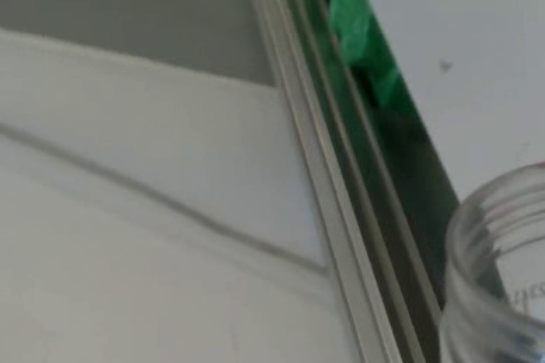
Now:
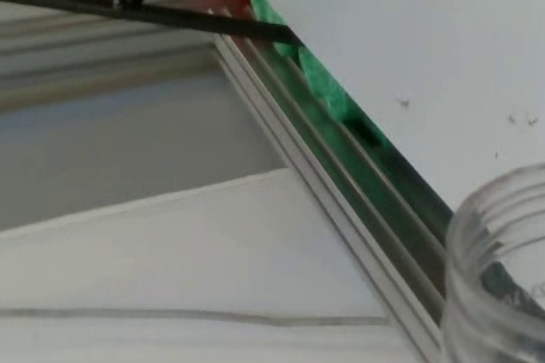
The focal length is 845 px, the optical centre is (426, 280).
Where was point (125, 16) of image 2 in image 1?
out of view
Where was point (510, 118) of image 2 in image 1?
out of view
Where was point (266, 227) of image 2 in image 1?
[235, 136]
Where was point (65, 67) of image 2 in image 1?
out of view
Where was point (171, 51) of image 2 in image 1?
out of view
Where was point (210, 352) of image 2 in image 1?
[139, 232]
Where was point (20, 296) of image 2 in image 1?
out of view
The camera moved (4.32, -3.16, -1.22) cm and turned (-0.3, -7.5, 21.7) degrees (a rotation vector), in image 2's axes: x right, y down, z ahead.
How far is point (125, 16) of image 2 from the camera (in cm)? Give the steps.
Same point in image 1: out of view, so can't triangulate
Estimated depth ≈ 73.9 cm
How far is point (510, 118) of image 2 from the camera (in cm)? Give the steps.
Same point in image 1: out of view, so can't triangulate
Estimated depth ≈ 43.0 cm
